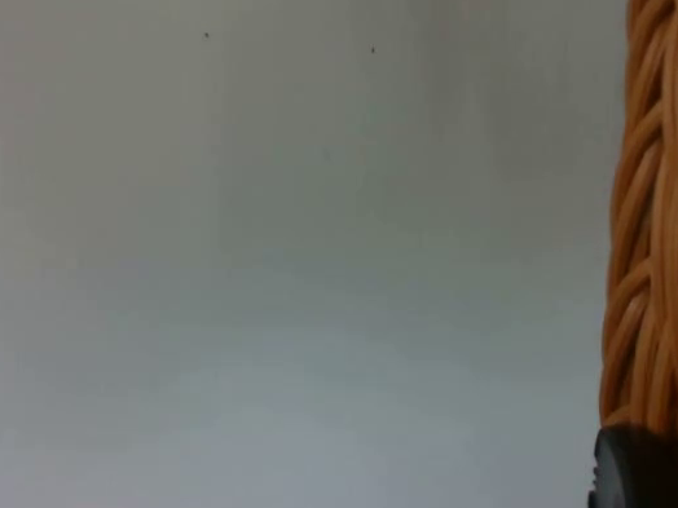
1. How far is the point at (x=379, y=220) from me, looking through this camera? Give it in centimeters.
Estimated at 26.4 centimeters.
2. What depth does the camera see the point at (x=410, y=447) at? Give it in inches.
10.9 inches.
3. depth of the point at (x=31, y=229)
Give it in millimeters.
The depth is 223 millimeters.
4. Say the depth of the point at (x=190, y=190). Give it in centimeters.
That's 23.9 centimeters.
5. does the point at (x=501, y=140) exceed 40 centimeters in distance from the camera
No.
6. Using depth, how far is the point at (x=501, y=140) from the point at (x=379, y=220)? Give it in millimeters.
About 55 millimeters apart.
